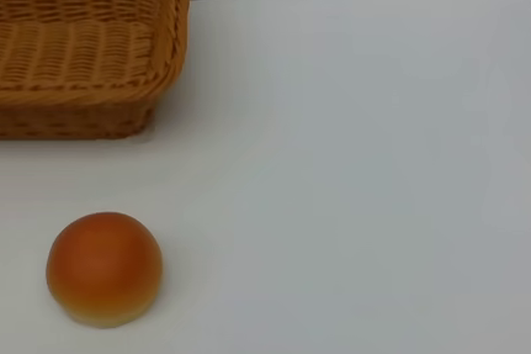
Q: With the gripper opened to 100 millimeters, will the peach fit between the fingers?
A: yes
